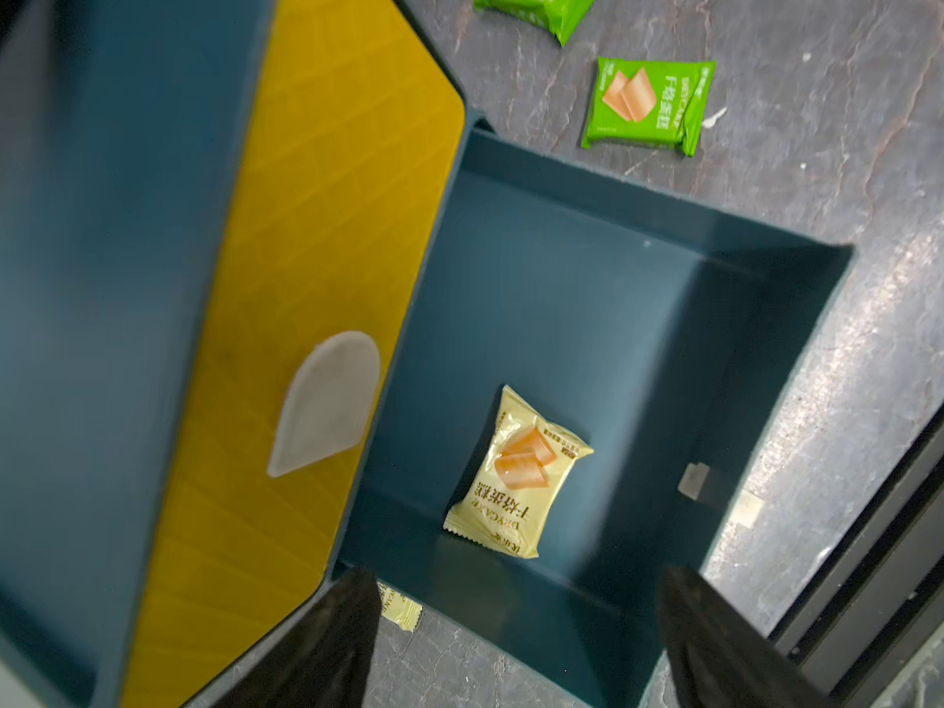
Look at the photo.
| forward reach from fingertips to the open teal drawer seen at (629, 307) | 13.3 centimeters |
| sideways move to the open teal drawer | right: 5.8 centimeters |
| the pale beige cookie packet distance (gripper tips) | 10.5 centimeters |
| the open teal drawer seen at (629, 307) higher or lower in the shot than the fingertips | higher |
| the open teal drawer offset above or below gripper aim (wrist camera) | up: 1.8 centimeters |
